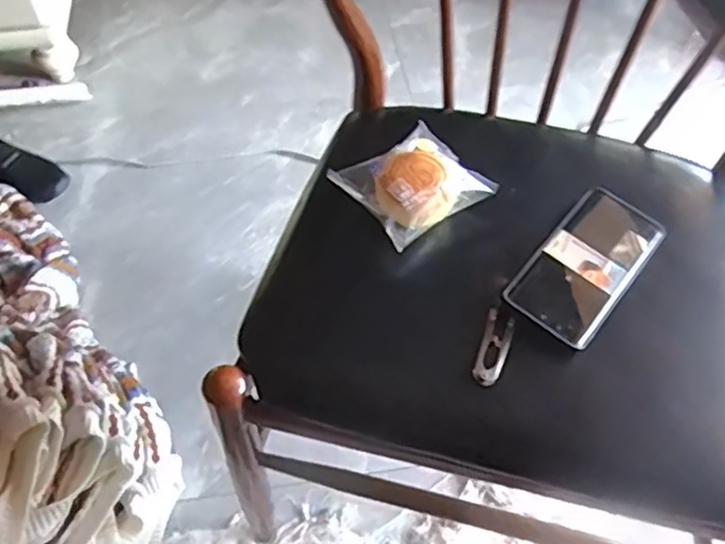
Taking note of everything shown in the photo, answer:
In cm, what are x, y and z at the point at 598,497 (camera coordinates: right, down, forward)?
(18.6, 17.8, 53.9)

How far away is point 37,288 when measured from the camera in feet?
3.02

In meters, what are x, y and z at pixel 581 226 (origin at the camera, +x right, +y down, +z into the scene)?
(0.189, -0.039, 0.592)

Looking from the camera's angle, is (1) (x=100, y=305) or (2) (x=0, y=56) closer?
(1) (x=100, y=305)

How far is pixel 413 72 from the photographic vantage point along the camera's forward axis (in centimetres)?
143.5

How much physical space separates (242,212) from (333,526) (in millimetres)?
539

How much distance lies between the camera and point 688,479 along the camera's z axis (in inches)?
20.73

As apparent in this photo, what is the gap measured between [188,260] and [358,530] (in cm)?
49.2

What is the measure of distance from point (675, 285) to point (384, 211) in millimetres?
253

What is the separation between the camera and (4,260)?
3.208ft

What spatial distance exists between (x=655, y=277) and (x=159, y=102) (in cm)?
100.4

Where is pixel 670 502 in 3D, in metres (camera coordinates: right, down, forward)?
(0.238, 0.178, 0.528)

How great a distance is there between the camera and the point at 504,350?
540 mm

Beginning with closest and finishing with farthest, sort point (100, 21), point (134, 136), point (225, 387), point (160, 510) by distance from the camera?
point (225, 387)
point (160, 510)
point (134, 136)
point (100, 21)

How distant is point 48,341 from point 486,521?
55.4cm

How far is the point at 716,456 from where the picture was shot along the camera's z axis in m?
0.53

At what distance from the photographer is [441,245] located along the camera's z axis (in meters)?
0.61

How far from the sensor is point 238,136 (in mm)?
1241

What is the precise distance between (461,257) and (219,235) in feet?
2.01

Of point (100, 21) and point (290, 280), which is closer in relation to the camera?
point (290, 280)

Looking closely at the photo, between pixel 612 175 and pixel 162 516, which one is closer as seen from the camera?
pixel 612 175

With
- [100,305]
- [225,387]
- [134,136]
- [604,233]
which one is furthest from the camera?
[134,136]

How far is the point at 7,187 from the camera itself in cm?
107.6
